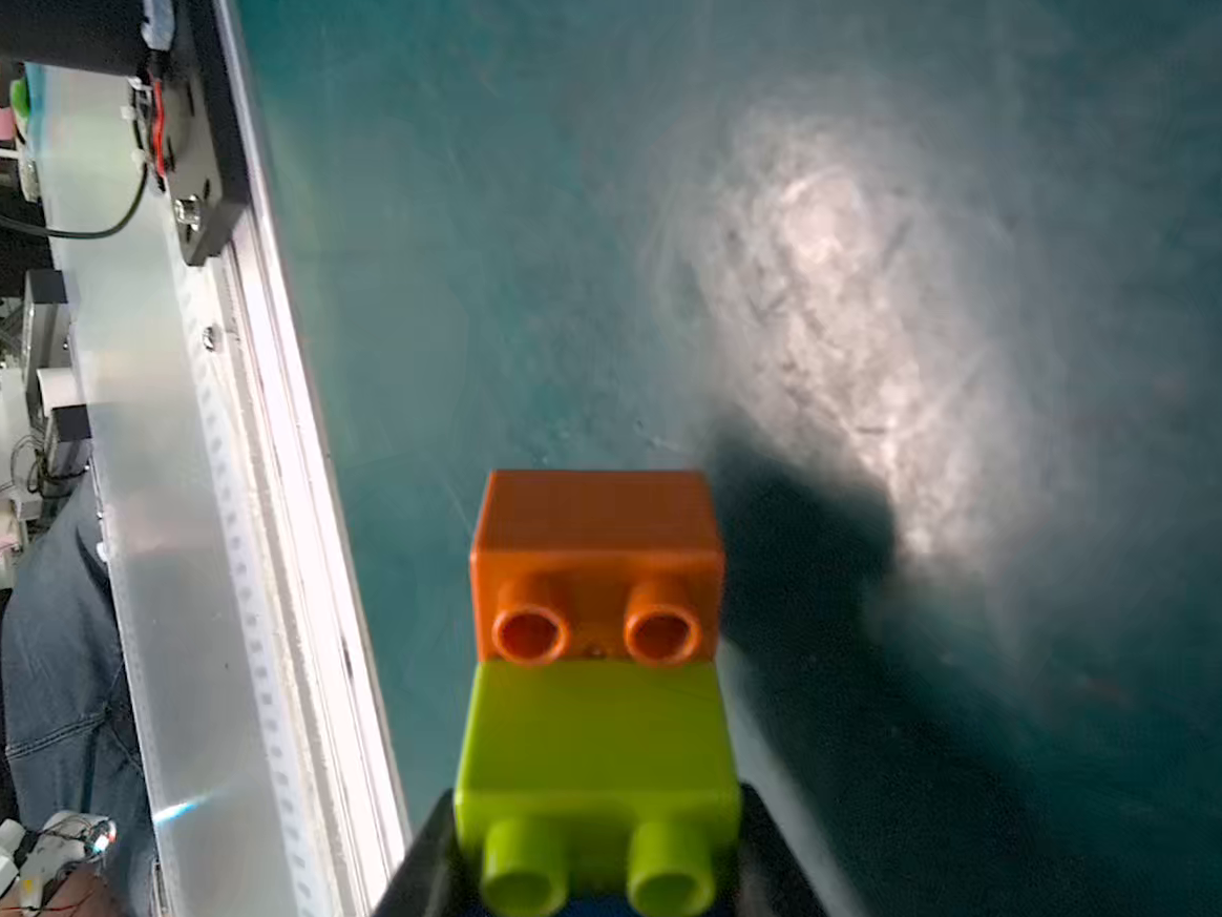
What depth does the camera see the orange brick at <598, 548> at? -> 8.9 cm.
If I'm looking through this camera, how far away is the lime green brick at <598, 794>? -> 7.6 cm.
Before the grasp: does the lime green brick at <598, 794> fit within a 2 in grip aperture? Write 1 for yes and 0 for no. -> 1
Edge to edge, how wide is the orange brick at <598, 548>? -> 3.1 cm.
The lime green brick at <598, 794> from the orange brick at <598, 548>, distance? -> 2.6 cm.
